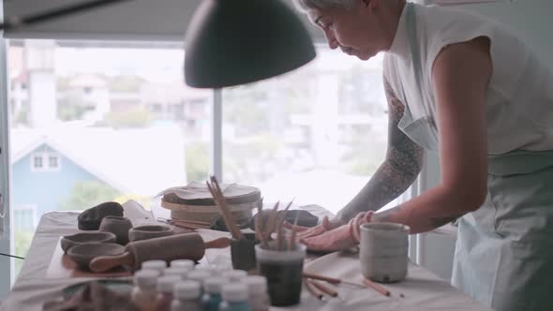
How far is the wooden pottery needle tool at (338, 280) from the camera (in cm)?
118.4
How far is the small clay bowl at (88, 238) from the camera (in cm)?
142.9
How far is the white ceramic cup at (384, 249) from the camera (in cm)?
120.3
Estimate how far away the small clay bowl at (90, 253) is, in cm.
133.2
